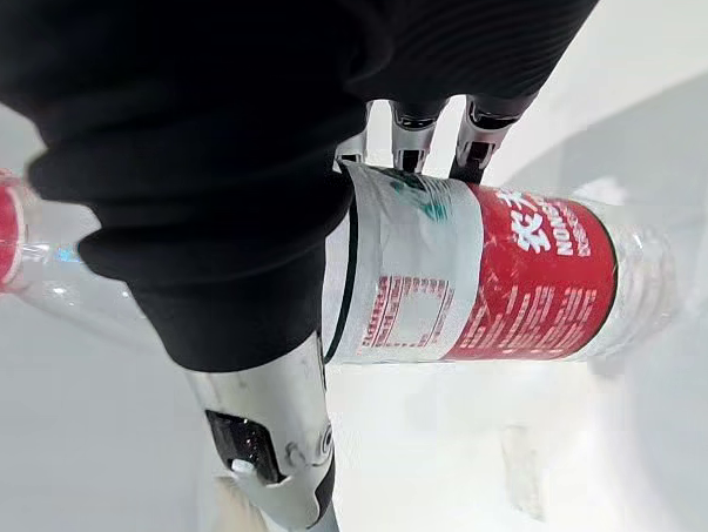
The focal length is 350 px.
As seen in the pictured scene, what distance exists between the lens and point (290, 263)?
2.43 inches

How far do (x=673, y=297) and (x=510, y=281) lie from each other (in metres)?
0.095

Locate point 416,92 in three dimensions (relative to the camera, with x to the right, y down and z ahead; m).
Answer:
(0.014, -0.039, 0.081)

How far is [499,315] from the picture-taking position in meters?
0.110

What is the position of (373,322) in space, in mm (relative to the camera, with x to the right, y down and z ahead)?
(5, 15, 97)

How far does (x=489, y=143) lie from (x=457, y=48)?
7.1 cm

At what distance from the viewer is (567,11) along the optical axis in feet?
0.215

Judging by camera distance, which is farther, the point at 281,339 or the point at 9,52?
the point at 281,339

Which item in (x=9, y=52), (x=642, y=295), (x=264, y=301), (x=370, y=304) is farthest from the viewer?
(x=642, y=295)

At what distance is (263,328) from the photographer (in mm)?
64

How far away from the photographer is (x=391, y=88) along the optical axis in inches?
3.08

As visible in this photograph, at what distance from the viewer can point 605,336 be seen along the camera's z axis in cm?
13.7

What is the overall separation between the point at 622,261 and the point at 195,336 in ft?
0.485

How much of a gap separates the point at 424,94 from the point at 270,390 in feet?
0.240

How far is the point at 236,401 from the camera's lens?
0.071 metres

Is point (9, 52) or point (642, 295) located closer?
point (9, 52)

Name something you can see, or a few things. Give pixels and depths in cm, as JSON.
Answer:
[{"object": "bottle", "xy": [491, 290], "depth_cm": 10.6}]

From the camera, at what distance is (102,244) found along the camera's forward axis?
0.055 m
